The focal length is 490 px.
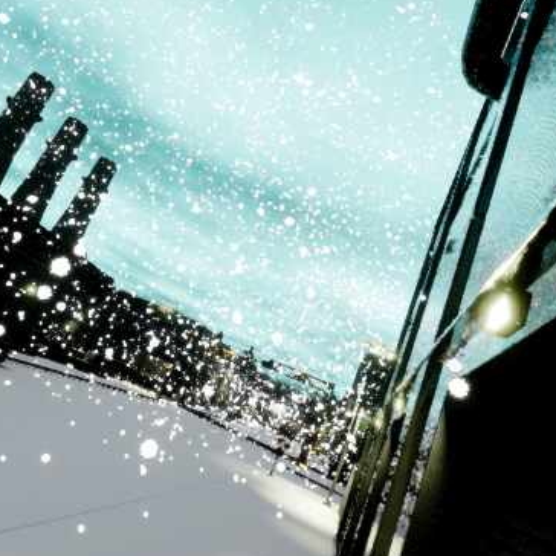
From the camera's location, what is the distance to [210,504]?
1595cm

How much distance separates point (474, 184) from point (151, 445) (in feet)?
40.8

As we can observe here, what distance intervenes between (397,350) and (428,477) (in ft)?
58.2

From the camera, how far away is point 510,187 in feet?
22.2

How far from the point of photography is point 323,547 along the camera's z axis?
17.9 metres

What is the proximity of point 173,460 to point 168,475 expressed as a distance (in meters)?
3.84

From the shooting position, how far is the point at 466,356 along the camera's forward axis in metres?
5.97

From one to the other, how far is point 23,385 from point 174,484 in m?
11.3

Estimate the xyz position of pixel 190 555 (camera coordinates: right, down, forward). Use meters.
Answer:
(-1.86, 5.64, 10.53)

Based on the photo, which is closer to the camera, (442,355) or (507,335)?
(507,335)

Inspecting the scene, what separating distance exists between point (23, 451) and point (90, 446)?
4.51 metres

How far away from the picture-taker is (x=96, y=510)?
408 inches

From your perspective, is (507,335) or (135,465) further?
(135,465)

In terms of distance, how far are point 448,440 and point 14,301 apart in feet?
78.3

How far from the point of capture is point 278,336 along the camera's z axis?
733cm

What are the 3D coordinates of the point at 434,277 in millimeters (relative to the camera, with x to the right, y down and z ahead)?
(4960, -129, 16312)

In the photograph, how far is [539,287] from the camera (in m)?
3.83

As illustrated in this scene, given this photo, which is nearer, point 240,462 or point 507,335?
point 507,335

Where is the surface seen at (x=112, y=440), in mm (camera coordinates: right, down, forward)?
(-6842, 6535, 20129)

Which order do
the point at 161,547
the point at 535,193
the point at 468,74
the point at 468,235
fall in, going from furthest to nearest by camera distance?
the point at 468,74 → the point at 161,547 → the point at 468,235 → the point at 535,193

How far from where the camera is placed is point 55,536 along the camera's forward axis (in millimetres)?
8192

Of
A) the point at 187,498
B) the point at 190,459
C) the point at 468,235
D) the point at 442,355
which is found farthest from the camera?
the point at 190,459

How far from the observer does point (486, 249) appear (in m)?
7.12
